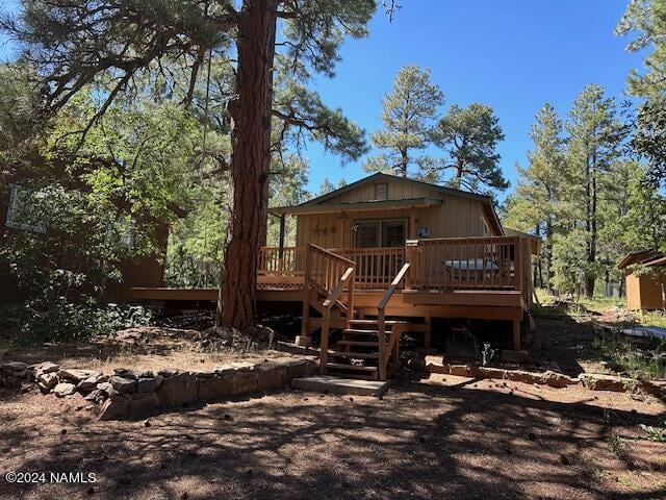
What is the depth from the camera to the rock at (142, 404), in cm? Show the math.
Opposite edges: (130, 405), (159, 405)
Real span across the line of sight ≈ 27.0 cm
Span in the image = 159 - 130 = 29 px
Focal length ≈ 470 px
Depth = focal length × real span / span in the image = 470 × 27.0 / 29 = 437.6 cm
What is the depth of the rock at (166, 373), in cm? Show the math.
Opposite edges: (157, 373), (177, 372)
Real span across the line of sight ≈ 20.4 cm
Span in the image = √((177 - 157)² + (373 - 372)²) = 20 px
Depth = focal length × real span / span in the image = 470 × 20.4 / 20 = 479.4 cm
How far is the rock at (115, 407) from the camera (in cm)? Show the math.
Opposite edges: (100, 409), (129, 409)
Real span across the line of sight ≈ 26.4 cm
Span in the image = 129 - 100 = 29 px
Depth = focal length × real span / span in the image = 470 × 26.4 / 29 = 427.9 cm
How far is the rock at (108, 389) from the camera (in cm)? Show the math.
Opposite edges: (98, 384), (118, 393)
Real span across the line of sight ≈ 20.2 cm
Span in the image = √((118 - 98)² + (393 - 384)²) = 22 px
Depth = focal length × real span / span in the image = 470 × 20.2 / 22 = 431.5 cm
